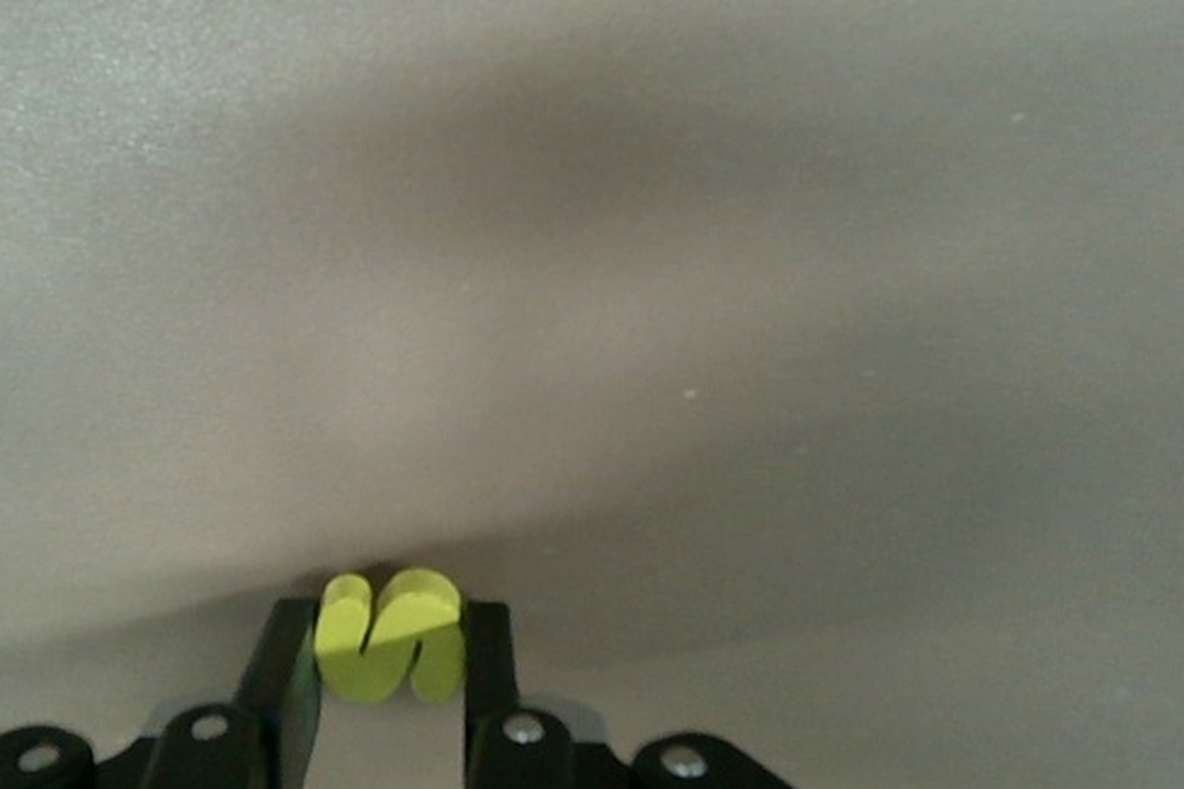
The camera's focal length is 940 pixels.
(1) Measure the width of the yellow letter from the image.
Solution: 0.023 m.
